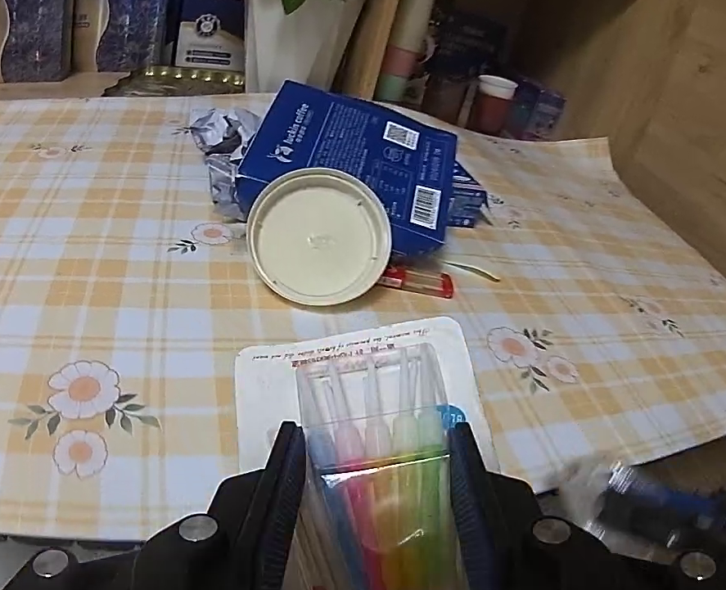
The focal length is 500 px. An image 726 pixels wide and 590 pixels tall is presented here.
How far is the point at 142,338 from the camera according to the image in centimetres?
26.0

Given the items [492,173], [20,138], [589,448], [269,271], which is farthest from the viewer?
[492,173]

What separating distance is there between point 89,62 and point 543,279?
0.793 metres

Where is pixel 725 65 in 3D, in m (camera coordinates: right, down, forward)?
(0.603, -0.389, 0.617)

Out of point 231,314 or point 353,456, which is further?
point 231,314

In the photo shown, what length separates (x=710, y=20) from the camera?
626mm

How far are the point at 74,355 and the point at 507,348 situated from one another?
0.884ft

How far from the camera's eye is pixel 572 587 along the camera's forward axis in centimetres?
5.9

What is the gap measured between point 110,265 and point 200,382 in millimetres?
117

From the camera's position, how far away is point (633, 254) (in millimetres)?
539

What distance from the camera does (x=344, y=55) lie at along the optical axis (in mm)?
717

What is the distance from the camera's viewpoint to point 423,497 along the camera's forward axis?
11.2cm

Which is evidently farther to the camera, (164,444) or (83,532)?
(164,444)

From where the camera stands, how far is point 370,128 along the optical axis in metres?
0.382

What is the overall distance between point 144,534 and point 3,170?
370mm

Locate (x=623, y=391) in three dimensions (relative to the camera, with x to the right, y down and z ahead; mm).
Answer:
(187, 69, 324)

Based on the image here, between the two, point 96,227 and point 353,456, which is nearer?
point 353,456

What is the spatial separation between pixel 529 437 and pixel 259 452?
0.628ft

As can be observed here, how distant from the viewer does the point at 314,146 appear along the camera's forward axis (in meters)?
0.357

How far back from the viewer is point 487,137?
0.754 meters

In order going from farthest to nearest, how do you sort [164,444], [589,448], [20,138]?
[20,138] → [589,448] → [164,444]

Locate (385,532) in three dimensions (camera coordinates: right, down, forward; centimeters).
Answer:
(0.5, 5.5, 10.8)

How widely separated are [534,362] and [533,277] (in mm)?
117
